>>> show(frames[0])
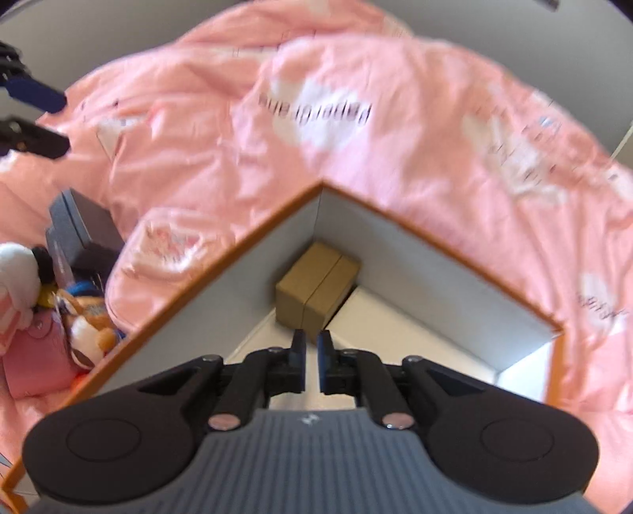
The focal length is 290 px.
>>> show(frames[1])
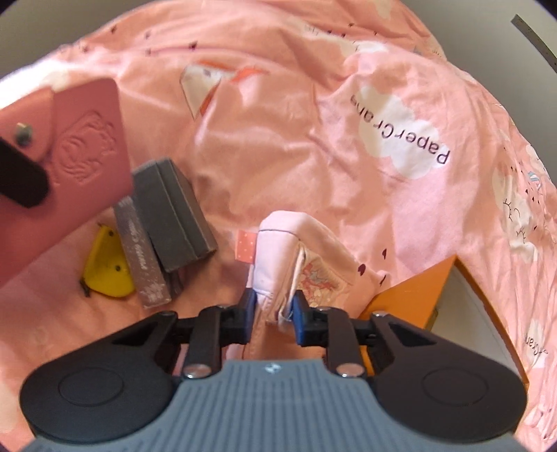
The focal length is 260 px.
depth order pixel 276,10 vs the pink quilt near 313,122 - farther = Pixel 276,10.
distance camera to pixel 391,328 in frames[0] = 24.2 centimetres.
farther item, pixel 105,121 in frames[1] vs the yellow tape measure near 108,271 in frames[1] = The yellow tape measure near 108,271 in frames[1].
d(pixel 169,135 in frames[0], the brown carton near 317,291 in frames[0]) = 28.3 centimetres.
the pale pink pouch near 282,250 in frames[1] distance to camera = 13.9 centimetres.
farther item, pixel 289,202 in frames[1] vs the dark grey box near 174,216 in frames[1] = Pixel 289,202 in frames[1].
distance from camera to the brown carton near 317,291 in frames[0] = 22.0 centimetres.
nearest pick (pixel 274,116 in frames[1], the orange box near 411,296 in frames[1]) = The orange box near 411,296 in frames[1].
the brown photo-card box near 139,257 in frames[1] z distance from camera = 17.2 centimetres.
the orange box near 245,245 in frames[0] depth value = 16.7 centimetres.
